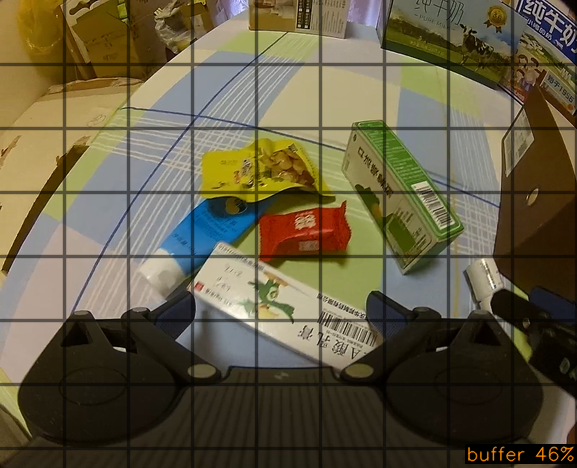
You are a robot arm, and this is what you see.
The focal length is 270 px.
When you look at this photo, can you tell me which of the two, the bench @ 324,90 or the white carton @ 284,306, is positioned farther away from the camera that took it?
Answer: the bench
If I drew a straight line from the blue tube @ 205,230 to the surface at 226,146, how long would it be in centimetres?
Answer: roughly 10.3 cm
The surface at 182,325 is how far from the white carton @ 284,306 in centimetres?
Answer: roughly 6.0 cm
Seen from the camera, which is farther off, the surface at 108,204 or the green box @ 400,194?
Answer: the surface at 108,204
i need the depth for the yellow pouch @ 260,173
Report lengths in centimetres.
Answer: roughly 21.2 cm
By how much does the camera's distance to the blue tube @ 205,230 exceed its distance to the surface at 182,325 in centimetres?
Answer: roughly 6.9 cm
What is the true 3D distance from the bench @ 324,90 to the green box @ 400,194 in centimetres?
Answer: roughly 20.5 cm
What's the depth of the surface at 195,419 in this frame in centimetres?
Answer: roughly 4.3 cm
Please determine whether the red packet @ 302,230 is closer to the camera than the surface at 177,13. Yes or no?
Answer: yes
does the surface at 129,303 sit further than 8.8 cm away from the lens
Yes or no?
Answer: yes
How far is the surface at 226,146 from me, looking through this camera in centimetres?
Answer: roughly 25.0 cm
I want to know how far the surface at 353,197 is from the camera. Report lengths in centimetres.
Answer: roughly 22.6 cm
